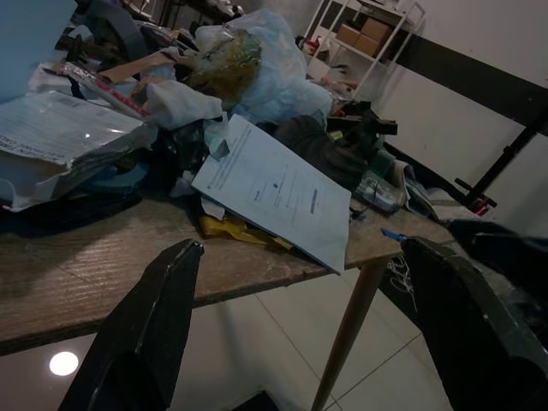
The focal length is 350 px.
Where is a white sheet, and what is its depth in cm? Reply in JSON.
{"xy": [275, 188], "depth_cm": 33.4}
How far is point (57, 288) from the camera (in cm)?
18.0
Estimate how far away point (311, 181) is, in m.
0.38
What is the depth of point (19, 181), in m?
0.19
